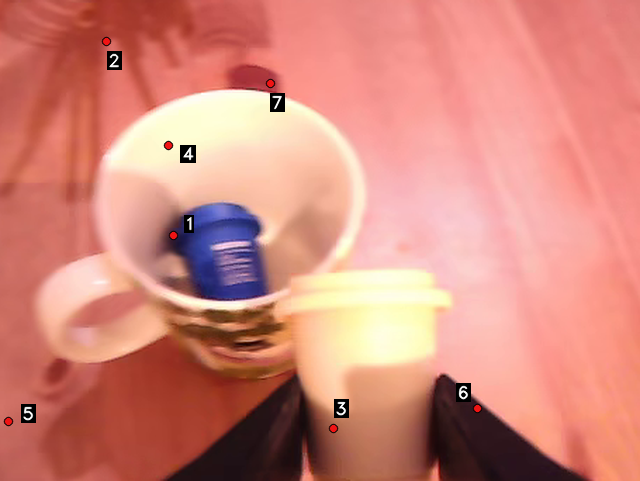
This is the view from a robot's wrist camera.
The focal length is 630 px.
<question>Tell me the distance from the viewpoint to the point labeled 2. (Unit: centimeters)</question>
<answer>approximately 34.2 cm</answer>
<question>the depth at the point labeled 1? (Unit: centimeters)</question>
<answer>approximately 24.5 cm</answer>
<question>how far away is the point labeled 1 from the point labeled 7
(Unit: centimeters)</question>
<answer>approximately 12.1 cm</answer>
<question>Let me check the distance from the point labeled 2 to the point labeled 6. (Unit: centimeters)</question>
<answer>approximately 30.3 cm</answer>
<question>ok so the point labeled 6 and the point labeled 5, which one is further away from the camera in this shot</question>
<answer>the point labeled 5</answer>
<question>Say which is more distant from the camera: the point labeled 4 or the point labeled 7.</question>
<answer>the point labeled 7</answer>
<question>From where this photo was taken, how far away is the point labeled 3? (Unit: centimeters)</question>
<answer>approximately 11.4 cm</answer>
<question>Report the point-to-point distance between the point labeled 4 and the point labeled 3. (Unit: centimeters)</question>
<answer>approximately 13.6 cm</answer>
